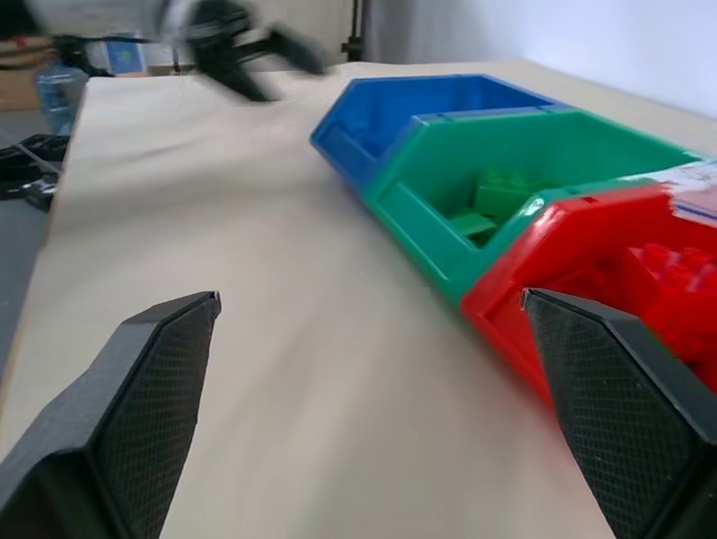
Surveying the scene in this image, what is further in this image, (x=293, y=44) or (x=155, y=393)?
(x=293, y=44)

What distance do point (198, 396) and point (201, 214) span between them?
25.9 cm

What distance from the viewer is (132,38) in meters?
0.33

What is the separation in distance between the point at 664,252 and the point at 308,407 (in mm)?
162

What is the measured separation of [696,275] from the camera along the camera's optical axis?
0.561ft

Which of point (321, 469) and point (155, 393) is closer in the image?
point (155, 393)

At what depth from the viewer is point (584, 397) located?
7.8 centimetres

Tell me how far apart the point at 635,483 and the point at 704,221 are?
0.718 ft

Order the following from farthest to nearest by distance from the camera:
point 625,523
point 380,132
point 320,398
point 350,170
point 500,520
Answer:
point 380,132 → point 350,170 → point 320,398 → point 500,520 → point 625,523

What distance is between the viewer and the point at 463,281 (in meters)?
0.22

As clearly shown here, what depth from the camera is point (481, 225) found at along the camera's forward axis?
26.2 centimetres

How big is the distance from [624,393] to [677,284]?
12.9 cm

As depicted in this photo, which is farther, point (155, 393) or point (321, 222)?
point (321, 222)

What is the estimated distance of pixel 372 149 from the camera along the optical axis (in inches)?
14.69

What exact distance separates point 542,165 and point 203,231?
25.3cm

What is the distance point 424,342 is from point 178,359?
0.535ft

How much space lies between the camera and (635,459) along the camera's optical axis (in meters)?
0.07

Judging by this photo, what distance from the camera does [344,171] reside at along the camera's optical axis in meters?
0.32

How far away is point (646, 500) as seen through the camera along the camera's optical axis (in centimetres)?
6.3

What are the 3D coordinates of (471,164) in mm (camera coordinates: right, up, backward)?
(78, 72, -307)

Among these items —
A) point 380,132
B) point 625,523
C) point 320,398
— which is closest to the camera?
point 625,523

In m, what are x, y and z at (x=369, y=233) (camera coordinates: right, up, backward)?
(0.007, 0.025, -0.307)

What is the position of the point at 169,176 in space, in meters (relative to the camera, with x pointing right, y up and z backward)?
(-0.160, 0.079, -0.370)
